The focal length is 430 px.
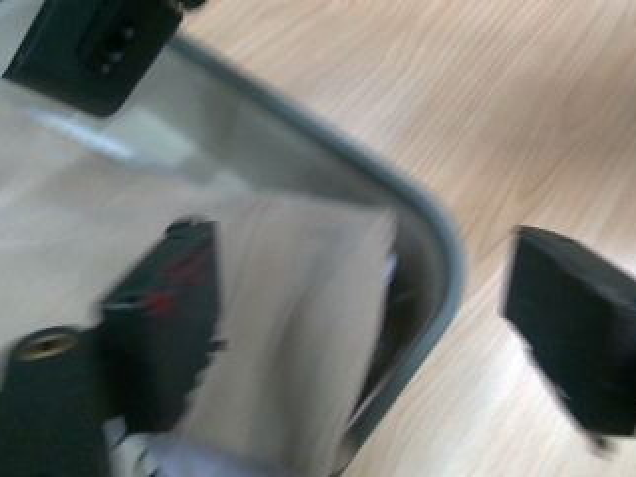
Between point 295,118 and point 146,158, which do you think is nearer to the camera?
point 295,118

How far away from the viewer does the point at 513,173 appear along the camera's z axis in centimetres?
25.8

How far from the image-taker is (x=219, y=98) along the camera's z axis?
0.660ft

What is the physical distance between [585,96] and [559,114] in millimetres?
25

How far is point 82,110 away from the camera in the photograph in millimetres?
111

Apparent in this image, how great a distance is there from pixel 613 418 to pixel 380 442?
0.483 ft

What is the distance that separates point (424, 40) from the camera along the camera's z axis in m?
0.306

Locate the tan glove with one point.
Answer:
[22,249]

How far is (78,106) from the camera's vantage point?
109 millimetres

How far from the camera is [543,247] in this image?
8.6 centimetres

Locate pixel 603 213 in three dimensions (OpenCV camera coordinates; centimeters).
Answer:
(16.5, -1.4, 24.5)

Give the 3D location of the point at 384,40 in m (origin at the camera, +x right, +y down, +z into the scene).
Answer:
(0.048, -0.142, 0.308)

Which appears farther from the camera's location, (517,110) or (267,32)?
(267,32)

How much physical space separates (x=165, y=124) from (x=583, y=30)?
0.299 meters

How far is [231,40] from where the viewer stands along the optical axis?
12.32 inches

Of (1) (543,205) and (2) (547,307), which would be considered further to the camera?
(1) (543,205)

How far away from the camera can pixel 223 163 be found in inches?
10.11

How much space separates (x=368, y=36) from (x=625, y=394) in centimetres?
29.7
